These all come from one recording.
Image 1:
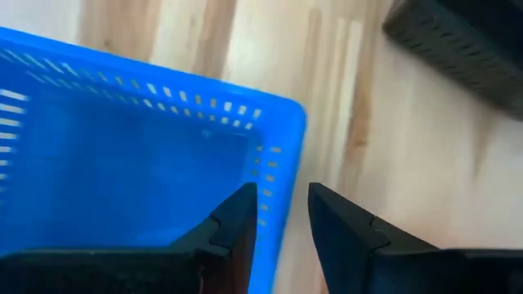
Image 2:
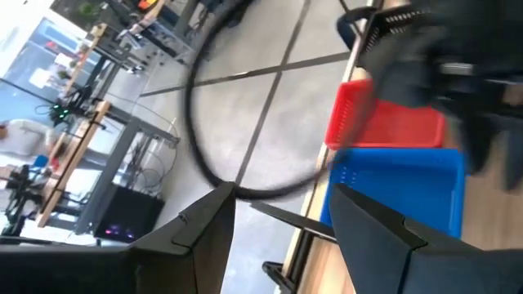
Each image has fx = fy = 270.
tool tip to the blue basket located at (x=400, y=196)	31.9 cm
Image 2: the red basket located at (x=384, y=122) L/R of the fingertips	right
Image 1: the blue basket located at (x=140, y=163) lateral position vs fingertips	8.5 cm left
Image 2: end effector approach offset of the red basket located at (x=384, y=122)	33.0 cm
